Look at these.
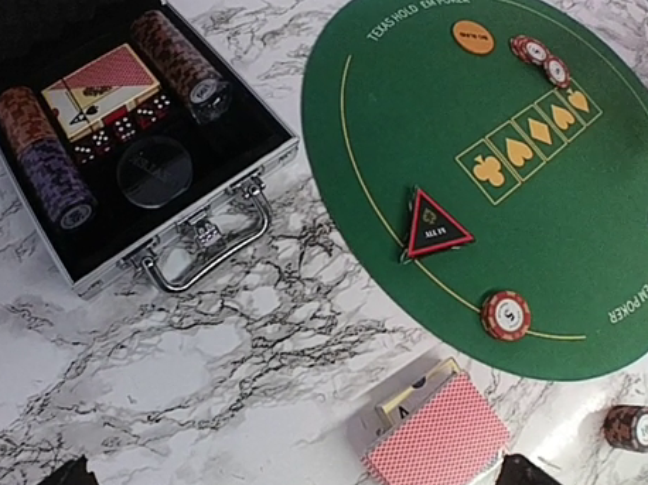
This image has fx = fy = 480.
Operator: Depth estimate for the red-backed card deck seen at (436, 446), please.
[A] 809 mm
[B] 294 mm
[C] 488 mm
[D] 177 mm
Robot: B
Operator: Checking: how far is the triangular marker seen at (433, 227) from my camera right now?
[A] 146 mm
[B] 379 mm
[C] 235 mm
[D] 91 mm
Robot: B
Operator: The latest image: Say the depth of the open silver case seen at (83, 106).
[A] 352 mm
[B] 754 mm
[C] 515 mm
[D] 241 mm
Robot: A
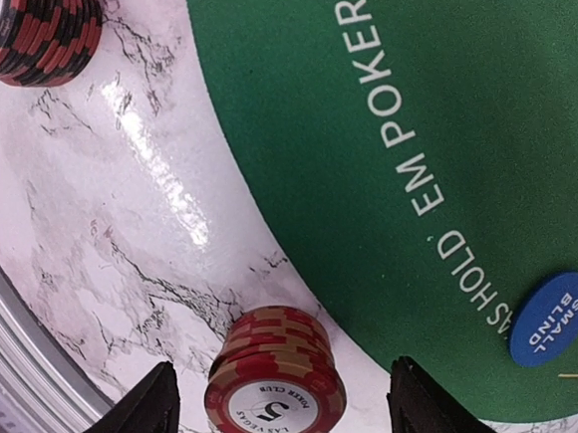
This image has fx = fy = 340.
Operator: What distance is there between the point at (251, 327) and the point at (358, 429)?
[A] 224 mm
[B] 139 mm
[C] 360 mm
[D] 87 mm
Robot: D
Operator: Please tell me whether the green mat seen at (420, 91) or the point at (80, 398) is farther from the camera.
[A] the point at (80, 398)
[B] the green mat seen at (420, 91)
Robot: A
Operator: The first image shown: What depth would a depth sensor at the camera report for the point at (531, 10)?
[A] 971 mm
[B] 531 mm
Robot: B
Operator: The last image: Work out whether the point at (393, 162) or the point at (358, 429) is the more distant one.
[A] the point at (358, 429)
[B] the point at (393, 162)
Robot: A
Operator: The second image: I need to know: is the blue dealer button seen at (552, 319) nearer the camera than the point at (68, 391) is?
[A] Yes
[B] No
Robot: A
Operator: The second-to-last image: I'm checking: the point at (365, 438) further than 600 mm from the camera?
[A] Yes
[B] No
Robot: B
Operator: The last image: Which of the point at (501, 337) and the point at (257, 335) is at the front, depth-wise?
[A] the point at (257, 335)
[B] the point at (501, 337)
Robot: A
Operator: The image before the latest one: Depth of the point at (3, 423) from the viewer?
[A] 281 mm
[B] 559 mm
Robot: A
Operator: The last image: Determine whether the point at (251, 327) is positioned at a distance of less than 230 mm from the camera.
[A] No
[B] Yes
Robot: B
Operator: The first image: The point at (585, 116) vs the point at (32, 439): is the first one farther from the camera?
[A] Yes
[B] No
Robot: A
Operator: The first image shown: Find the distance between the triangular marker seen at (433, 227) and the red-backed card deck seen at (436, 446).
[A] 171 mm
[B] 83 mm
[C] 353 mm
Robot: A
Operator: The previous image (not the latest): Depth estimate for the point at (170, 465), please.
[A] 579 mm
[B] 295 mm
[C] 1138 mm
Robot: B
